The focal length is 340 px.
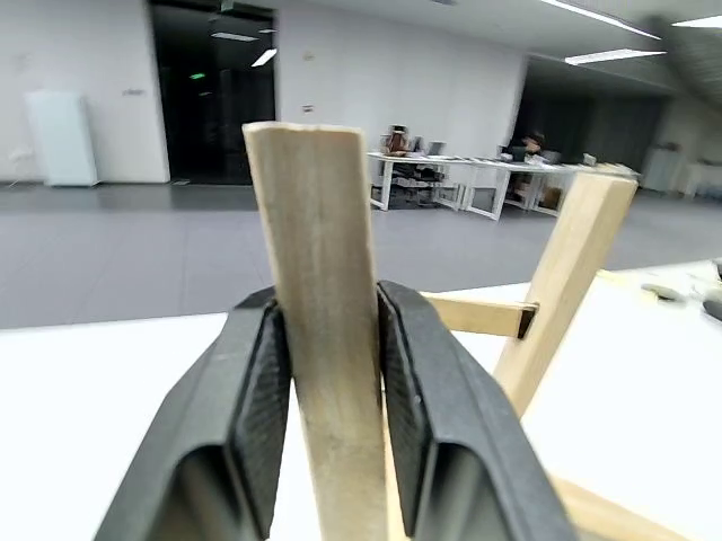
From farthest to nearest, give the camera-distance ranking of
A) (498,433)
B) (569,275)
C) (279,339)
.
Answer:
1. (569,275)
2. (279,339)
3. (498,433)

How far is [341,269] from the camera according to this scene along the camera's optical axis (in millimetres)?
76

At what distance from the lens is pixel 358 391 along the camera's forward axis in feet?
0.274

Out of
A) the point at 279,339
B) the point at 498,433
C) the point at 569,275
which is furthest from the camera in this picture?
the point at 569,275

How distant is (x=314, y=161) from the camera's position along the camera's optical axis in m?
0.071

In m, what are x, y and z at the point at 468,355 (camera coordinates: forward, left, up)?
(0.066, -0.021, -0.014)

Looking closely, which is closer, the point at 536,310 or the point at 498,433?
the point at 498,433

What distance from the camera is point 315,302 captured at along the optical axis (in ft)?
0.252

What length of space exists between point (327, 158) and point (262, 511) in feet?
0.231

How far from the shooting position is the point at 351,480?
0.311ft

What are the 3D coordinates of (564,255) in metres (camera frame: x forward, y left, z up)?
(0.178, -0.108, 0.015)

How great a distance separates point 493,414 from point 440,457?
0.037 feet

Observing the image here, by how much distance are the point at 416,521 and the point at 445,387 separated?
1.03 inches

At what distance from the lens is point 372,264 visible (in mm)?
77

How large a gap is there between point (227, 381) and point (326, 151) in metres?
0.049

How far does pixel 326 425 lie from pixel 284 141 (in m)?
0.068

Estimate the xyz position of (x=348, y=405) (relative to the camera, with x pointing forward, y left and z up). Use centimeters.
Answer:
(8.5, 0.2, -3.0)

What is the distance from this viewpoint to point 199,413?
0.057 metres

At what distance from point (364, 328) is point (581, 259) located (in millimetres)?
145

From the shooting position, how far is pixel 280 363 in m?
0.076

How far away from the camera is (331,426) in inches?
3.46

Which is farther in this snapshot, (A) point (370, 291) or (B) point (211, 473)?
(A) point (370, 291)
